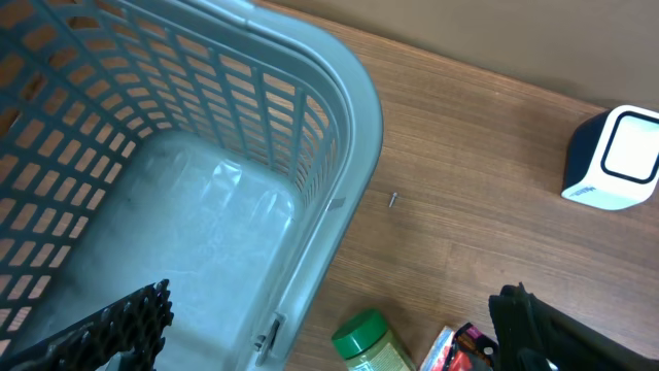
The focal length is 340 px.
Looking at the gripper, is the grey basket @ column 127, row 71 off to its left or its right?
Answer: Left.
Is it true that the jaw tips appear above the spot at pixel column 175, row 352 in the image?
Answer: Yes.
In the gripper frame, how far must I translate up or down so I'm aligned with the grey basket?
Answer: Up 31 mm.
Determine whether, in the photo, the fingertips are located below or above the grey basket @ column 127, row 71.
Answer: Below.
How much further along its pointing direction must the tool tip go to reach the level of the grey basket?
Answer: 266 mm.
